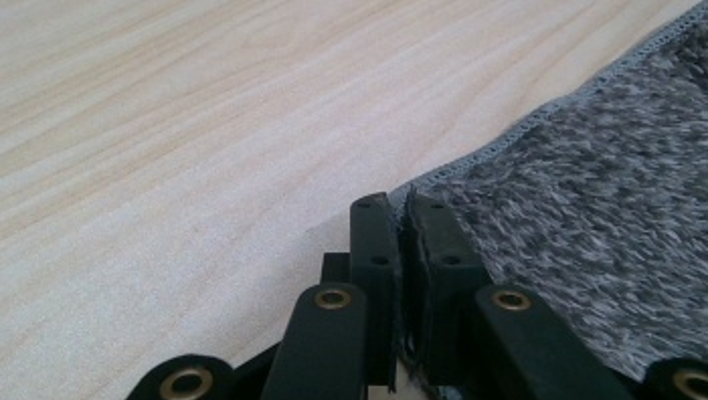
depth of the cloth at (642, 198)
Roughly is fine. -> In this image, the depth of the cloth at (642, 198) is roughly 5 inches.
depth of the tabletop at (154, 120)
Roughly is fine. -> In this image, the depth of the tabletop at (154, 120) is roughly 5 inches.
depth of pixel (686, 166)
Roughly is fine. -> In this image, the depth of pixel (686, 166) is roughly 5 inches.
depth of pixel (350, 134)
Roughly is fine. -> In this image, the depth of pixel (350, 134) is roughly 5 inches.
depth of pixel (5, 384)
Roughly is fine. -> In this image, the depth of pixel (5, 384) is roughly 4 inches.
depth of pixel (67, 330)
Roughly is fine. -> In this image, the depth of pixel (67, 330) is roughly 4 inches.
What's the z-distance of pixel (43, 346) from the camera? Roughly is fine. -> From where the picture was taken, pixel (43, 346) is about 4 inches away.
Now determine: pixel (152, 302) or pixel (247, 5), which is farther from the camera? -> In this photo, of pixel (152, 302) and pixel (247, 5), the more distant one is pixel (247, 5).
